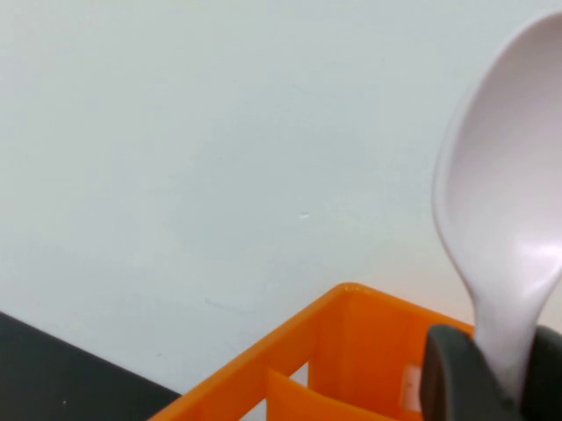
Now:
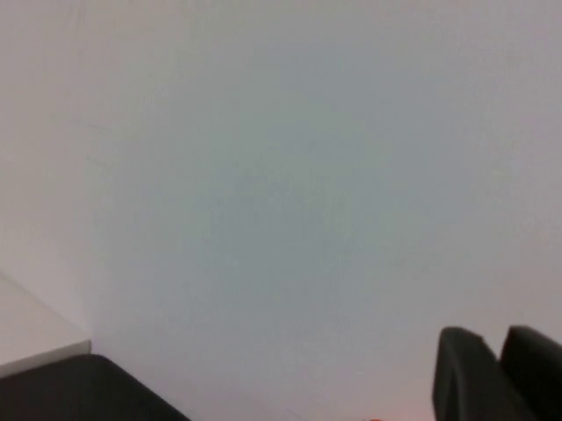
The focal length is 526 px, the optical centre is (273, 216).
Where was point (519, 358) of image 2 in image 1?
on the gripper
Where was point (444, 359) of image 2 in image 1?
on the gripper
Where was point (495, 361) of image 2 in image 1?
on the gripper
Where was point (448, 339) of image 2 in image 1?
on the gripper
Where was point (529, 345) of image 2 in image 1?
on the gripper
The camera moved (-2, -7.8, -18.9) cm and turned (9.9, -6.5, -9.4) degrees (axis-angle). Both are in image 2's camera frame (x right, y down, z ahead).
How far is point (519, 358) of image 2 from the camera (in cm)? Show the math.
Match in image 1: it moves with the camera, so can't triangulate
Depth by eye ≈ 11.0 cm
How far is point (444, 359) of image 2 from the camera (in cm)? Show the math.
Match in image 1: it moves with the camera, so can't triangulate
Depth by eye ≈ 10.9 cm
